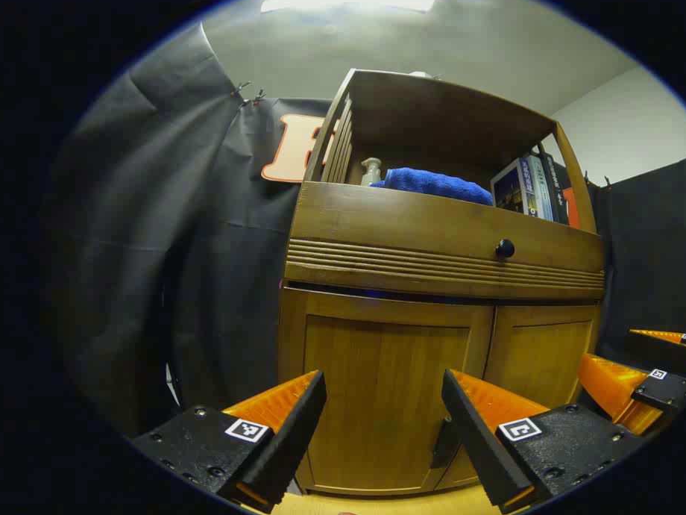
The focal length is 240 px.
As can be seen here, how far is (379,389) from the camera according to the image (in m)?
0.27

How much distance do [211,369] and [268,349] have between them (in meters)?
0.21

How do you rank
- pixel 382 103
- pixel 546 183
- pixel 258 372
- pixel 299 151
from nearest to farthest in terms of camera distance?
pixel 546 183 < pixel 382 103 < pixel 258 372 < pixel 299 151

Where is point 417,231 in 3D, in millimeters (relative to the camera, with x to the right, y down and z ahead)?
(91, -38, 281)

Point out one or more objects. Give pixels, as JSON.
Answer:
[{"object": "matching handle", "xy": [445, 442]}]

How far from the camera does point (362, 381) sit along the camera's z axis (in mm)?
270

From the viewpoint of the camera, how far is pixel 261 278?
0.66 meters

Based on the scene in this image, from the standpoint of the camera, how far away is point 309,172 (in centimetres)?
32.7

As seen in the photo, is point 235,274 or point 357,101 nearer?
point 357,101

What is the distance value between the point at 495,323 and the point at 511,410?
232mm

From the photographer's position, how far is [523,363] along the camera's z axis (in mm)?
249

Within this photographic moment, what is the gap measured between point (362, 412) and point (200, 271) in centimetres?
56.6

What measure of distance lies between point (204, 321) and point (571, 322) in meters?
0.84

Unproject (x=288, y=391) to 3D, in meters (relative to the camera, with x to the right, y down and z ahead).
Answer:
(-0.034, 0.084, 0.113)

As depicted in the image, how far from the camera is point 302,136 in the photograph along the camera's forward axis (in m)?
0.73

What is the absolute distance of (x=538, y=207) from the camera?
0.39m

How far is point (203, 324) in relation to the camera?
0.57 metres

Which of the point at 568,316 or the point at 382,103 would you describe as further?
the point at 382,103
